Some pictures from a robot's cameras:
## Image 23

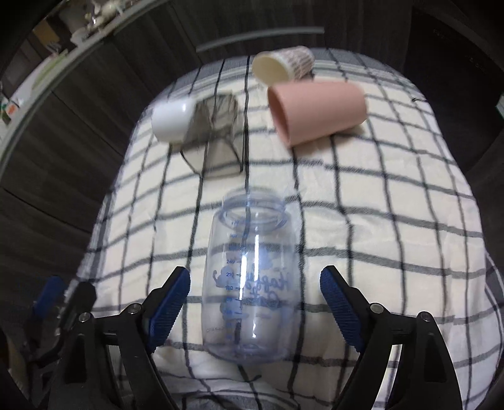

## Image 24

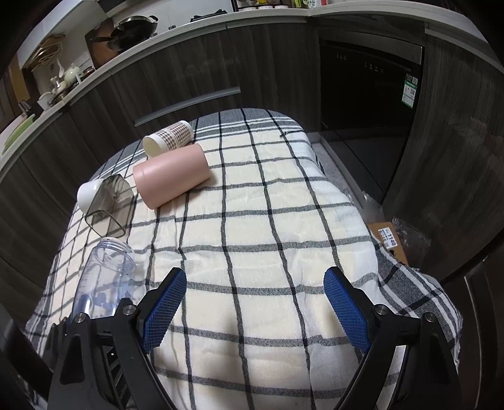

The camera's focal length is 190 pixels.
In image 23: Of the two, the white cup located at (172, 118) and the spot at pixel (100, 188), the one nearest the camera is the white cup located at (172, 118).
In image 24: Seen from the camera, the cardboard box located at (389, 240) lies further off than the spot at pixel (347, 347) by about 0.28 meters.
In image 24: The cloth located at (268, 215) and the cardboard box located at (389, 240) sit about 0.38 meters from each other.
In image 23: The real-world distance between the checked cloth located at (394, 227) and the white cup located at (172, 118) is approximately 0.29 meters.
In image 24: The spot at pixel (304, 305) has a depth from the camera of 0.17 meters.
